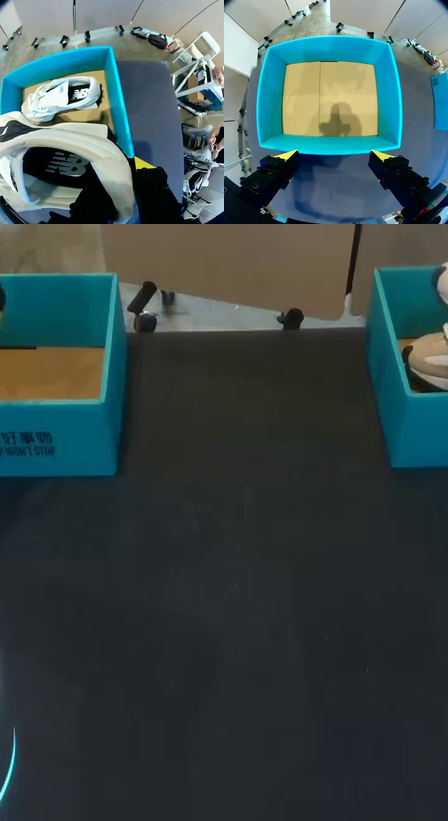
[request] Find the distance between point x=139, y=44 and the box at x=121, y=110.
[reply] Point x=139, y=44 and the box at x=121, y=110 are 156.9 centimeters apart.
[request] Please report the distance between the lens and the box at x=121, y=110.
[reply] Relative to the camera, the box at x=121, y=110 sits at a depth of 24.7 centimeters.
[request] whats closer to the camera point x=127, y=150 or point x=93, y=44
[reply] Comparing point x=127, y=150 and point x=93, y=44, the smaller distance from the camera belongs to point x=127, y=150.
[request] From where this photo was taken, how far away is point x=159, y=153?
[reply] Point x=159, y=153 has a depth from the camera of 39.0 centimeters.
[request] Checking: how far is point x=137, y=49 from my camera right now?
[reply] The distance between the lens and point x=137, y=49 is 134.6 centimeters.
